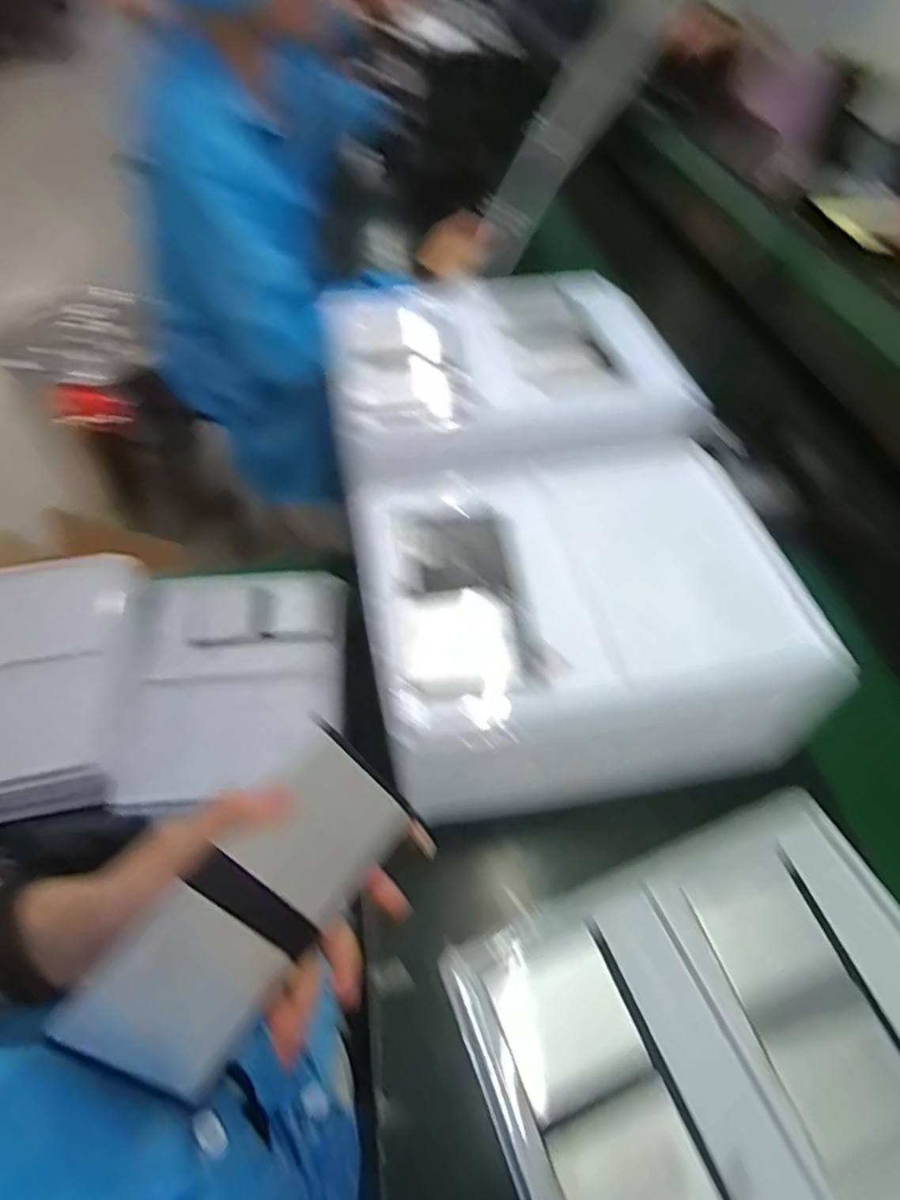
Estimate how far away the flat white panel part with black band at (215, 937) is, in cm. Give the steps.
Edges: (380, 780), (113, 1071)
Real size: about 20.3 cm
Apparent size = sqrt((380 - 113)^2 + (1071 - 780)^2) = 395 px
Focal length: about 620 px
Depth = focal length * real size / apparent size = 620 * 20.3 / 395 = 31.9 cm
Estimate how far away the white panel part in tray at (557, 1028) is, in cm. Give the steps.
Edges: (530, 948), (600, 1100)
Real size: about 11.3 cm
Apparent size = sqrt((600 - 530)^2 + (1100 - 948)^2) = 167 px
Depth = focal length * real size / apparent size = 620 * 11.3 / 167 = 42.0 cm
